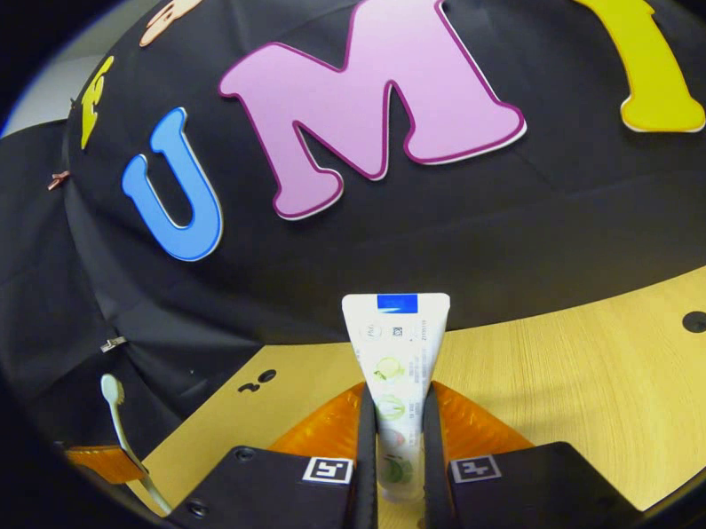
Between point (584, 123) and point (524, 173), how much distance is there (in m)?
0.095

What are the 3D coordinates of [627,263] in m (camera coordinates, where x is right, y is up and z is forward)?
(0.345, -0.002, 0.236)

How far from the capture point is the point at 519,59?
169 mm

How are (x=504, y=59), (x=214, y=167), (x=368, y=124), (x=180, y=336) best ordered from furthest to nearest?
(x=180, y=336)
(x=214, y=167)
(x=368, y=124)
(x=504, y=59)

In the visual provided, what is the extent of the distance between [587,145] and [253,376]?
2.118 feet

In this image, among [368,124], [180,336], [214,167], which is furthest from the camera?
[180,336]

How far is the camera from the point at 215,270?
512 mm

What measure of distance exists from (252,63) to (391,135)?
0.231 meters

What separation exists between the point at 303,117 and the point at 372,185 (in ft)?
0.423

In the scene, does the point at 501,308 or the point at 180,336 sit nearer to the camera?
the point at 501,308

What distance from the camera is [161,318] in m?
0.525

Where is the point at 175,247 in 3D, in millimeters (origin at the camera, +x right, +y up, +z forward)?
(-351, 34, 479)

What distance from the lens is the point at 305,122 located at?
11.82 inches

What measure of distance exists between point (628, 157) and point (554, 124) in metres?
0.097

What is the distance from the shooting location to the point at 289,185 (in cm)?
36.2

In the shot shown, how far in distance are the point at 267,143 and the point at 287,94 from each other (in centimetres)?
7.9

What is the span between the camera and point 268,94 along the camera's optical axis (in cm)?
29.2

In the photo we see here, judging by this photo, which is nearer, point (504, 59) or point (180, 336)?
point (504, 59)

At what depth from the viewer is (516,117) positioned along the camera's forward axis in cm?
20.9

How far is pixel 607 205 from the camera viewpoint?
0.698 ft

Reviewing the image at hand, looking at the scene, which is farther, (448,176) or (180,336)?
(180,336)

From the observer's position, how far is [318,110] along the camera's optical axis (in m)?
0.285

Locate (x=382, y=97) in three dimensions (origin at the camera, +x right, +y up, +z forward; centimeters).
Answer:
(2.4, 19.9, 25.1)
